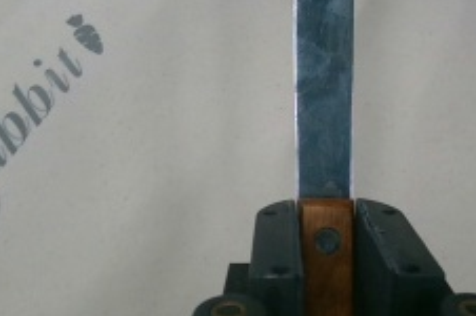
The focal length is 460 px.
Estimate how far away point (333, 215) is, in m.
0.094
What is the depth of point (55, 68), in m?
0.171
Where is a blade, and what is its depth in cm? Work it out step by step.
Pixel: (316, 171)
Opposite edges: (295, 75), (350, 75)
Size in the image = 350 - 295 = 55 px
True size ~ 1.1 cm
Distance from the camera = focal length * true size / size in the image = 460 * 1.1 / 55 = 9.2 cm
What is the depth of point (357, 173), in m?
0.174
